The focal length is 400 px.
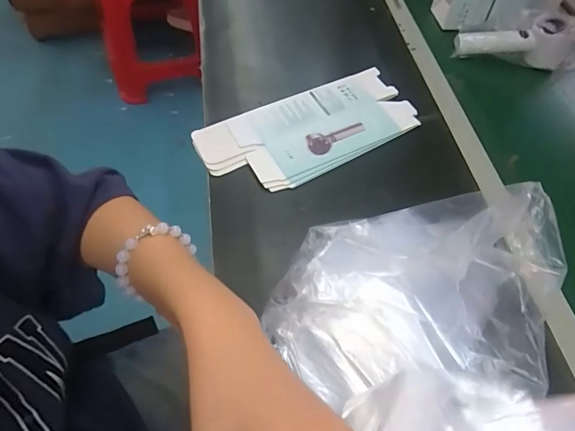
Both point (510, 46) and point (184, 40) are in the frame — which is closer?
point (510, 46)

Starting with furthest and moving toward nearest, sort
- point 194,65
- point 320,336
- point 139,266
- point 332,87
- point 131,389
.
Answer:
1. point 194,65
2. point 332,87
3. point 131,389
4. point 320,336
5. point 139,266

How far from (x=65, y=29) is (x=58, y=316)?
149.1cm

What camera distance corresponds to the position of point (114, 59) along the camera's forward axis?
1.321 metres

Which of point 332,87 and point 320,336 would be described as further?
point 332,87

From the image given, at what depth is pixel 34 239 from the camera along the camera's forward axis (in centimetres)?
27.7

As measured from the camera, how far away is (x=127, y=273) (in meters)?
0.292

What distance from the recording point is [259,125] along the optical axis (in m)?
0.497

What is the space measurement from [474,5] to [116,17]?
3.552 feet

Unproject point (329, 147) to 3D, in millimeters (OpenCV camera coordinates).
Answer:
(52, -82, 480)

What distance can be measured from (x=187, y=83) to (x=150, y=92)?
13.4 cm

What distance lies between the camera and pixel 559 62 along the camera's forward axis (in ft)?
1.867

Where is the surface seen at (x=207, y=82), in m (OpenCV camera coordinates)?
(-0.108, -0.182, 0.557)

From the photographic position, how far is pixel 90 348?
466 millimetres

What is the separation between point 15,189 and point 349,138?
0.340m

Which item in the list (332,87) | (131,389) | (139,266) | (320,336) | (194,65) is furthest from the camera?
(194,65)

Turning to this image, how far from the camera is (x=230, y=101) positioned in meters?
0.519

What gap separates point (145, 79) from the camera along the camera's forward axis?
1.385 meters

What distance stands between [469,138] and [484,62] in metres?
0.178

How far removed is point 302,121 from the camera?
0.497m

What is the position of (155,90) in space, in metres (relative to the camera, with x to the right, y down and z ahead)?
(-0.448, -0.429, 1.407)

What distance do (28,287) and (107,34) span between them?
49.86 inches

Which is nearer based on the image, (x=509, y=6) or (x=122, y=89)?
(x=509, y=6)
